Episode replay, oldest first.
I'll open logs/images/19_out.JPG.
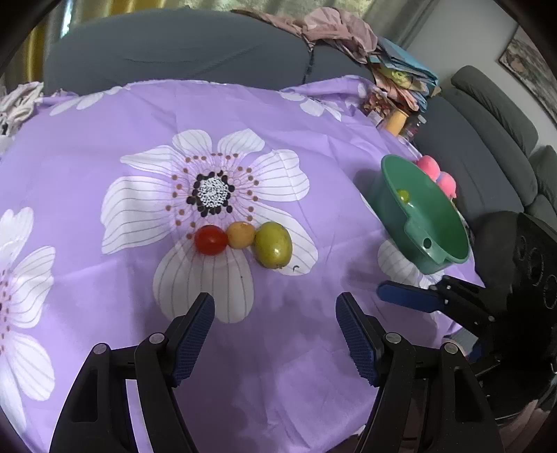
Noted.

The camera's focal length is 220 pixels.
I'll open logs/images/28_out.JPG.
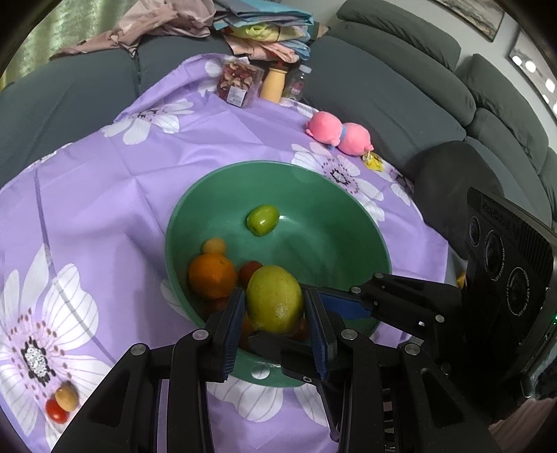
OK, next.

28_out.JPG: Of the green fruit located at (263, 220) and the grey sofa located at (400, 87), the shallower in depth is the green fruit.
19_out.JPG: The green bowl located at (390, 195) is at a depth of 23.3 centimetres.
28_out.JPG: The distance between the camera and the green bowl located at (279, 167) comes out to 23.1 centimetres.
